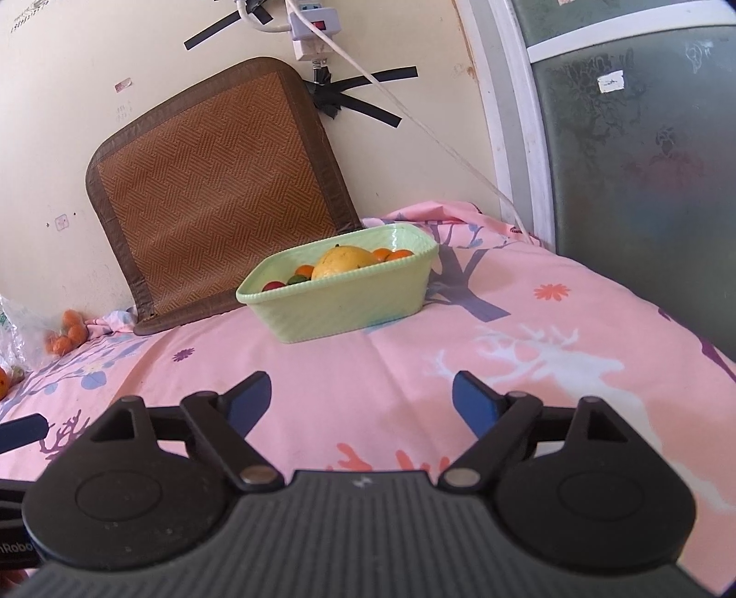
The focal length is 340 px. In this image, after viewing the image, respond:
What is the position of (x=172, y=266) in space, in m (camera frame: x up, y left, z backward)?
(0.046, 0.297, -0.488)

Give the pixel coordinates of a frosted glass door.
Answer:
(644, 138)

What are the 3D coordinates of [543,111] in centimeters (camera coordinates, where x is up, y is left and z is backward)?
(25.0, -25.2, -36.9)

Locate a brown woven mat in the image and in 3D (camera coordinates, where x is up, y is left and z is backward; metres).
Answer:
(216, 193), at (0.148, 0.208, -0.459)

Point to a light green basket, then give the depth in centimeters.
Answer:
(341,304), 26.8 centimeters

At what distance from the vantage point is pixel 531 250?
350 millimetres

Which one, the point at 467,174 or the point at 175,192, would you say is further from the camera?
the point at 467,174

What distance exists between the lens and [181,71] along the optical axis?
39.6cm

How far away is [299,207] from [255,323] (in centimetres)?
19.8

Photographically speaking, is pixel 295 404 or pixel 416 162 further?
pixel 416 162

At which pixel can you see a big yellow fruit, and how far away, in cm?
(343, 261), 27.1 cm

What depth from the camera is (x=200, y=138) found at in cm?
42.5

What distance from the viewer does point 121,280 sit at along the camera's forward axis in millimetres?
495

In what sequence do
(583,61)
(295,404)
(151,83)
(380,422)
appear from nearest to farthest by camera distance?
(380,422)
(295,404)
(583,61)
(151,83)

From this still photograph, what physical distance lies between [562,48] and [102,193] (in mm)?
690

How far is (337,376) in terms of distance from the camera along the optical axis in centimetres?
22.7

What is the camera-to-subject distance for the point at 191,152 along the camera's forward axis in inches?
17.01

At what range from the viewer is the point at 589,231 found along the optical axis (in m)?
0.367

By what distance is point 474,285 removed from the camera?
306mm

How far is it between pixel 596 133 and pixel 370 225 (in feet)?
1.109

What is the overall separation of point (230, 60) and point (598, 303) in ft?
1.828
